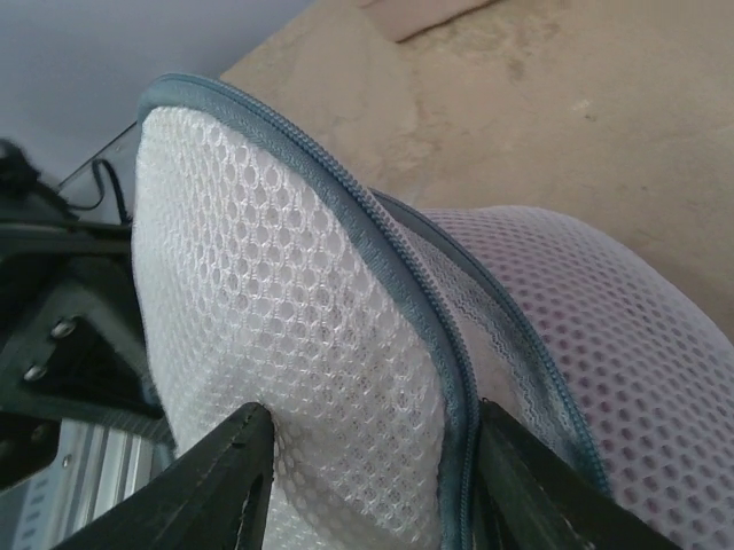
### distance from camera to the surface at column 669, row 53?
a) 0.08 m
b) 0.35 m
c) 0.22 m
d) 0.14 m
c

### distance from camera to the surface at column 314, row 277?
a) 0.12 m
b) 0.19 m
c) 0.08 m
c

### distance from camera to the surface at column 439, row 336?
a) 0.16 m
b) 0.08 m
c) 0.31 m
b

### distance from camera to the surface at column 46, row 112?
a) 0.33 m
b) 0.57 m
b

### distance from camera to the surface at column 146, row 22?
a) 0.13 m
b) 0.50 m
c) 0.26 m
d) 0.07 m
b

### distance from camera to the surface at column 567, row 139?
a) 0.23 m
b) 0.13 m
a

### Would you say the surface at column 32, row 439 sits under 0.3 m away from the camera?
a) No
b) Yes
b

